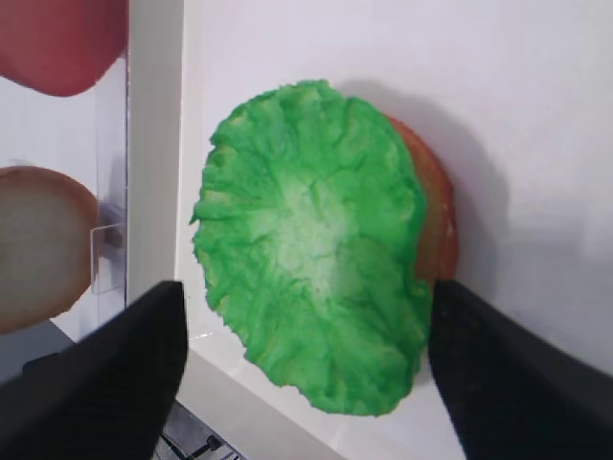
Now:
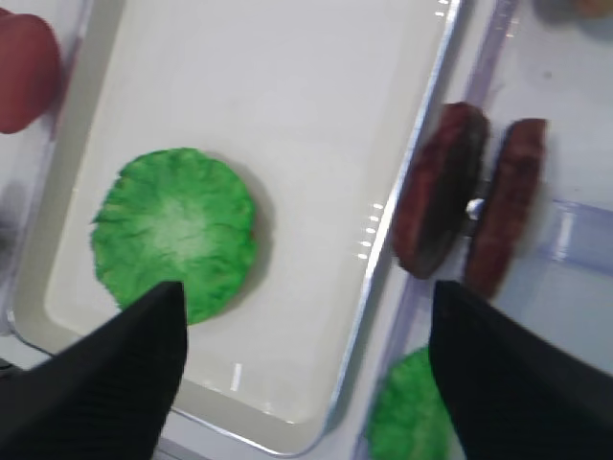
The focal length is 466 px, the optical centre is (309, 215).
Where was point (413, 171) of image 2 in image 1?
out of view
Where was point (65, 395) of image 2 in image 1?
on the gripper
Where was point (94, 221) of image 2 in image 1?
[194, 220]
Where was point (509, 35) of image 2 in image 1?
out of view
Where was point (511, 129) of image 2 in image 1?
out of view
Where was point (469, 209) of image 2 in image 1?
out of view
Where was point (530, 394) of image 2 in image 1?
on the gripper
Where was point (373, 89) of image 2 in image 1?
out of view
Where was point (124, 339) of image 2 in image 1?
on the gripper
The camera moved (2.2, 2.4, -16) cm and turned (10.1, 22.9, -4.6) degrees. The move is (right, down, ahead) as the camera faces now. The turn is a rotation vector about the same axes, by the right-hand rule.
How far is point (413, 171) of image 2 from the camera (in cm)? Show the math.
Same point in image 1: out of view, so can't triangulate
Depth by eye ≈ 20.4 cm
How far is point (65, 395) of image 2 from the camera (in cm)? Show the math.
Same point in image 1: it moves with the camera, so can't triangulate
Depth by eye ≈ 6.8 cm
